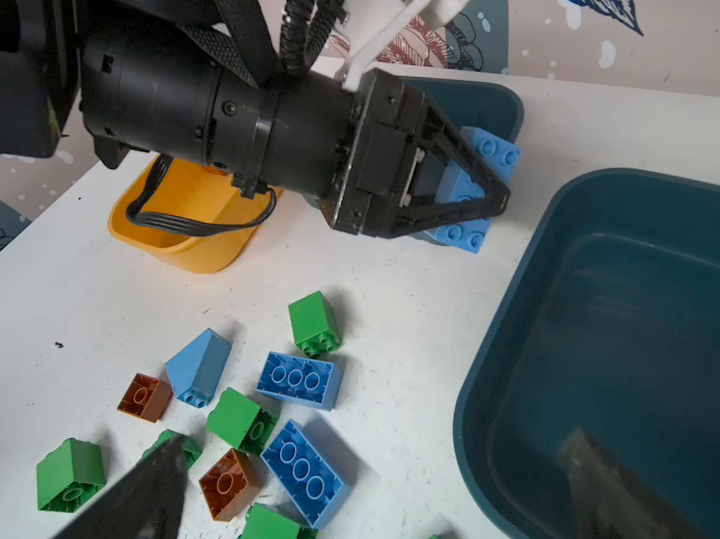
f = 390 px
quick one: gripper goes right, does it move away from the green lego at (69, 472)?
Yes
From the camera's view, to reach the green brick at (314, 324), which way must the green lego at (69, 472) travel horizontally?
Right
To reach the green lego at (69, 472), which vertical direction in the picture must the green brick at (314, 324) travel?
Down
